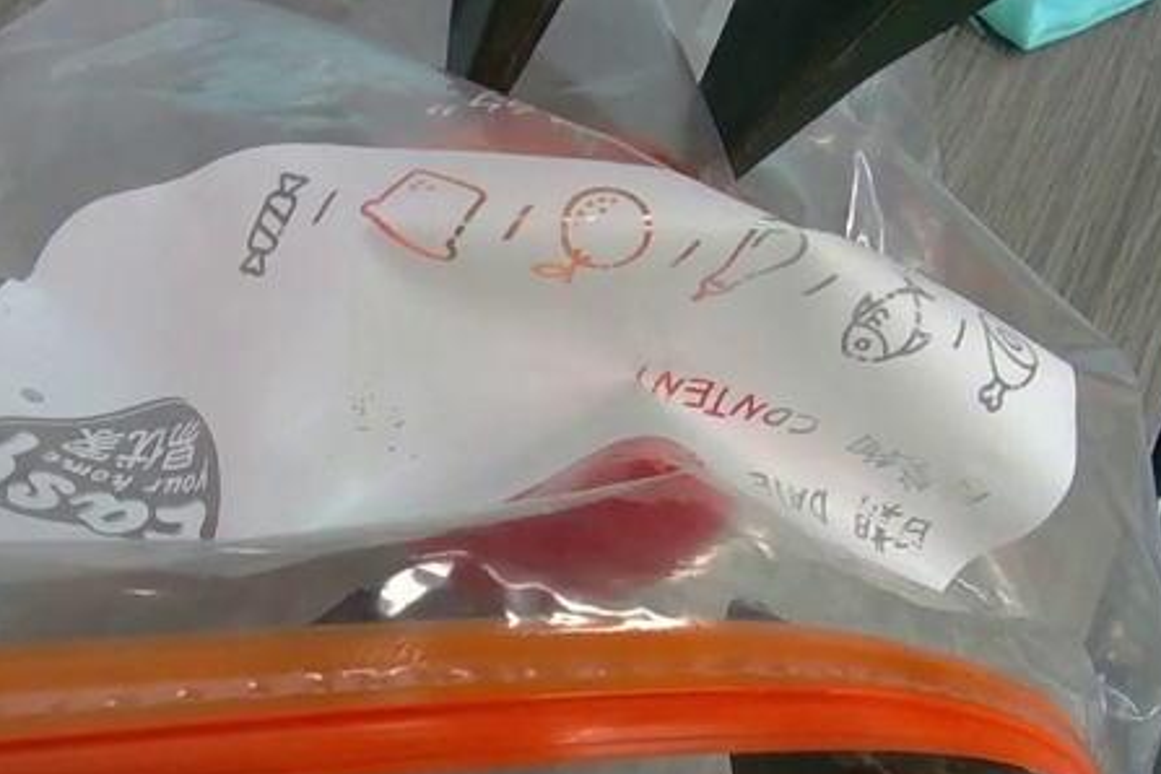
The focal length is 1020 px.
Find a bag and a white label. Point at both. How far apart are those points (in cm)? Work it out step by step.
Bag: at (255, 406), depth ≈ 10.3 cm
White label: at (292, 338), depth ≈ 10.1 cm
Difference in the image plane ≈ 0.8 cm
Depth difference = 10.3 − 10.1 = 0.2 cm
Total distance = √(difference in the image plane² + depth difference²) = √(0.8² + 0.2²) = 0.8 cm
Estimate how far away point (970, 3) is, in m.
0.140
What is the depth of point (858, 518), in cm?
11.8
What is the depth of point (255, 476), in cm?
10.4
